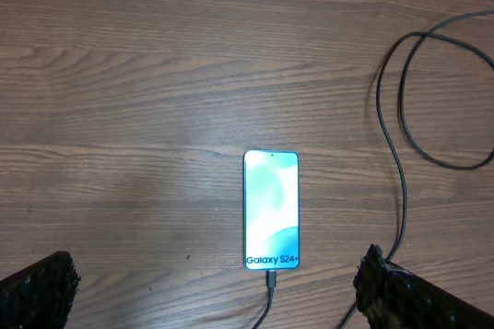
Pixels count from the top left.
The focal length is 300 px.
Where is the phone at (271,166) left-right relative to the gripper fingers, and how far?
6.6 centimetres right
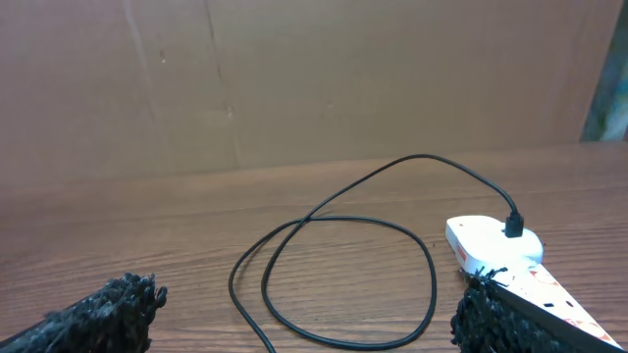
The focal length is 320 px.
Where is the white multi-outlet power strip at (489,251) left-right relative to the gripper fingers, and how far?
16.1 centimetres right
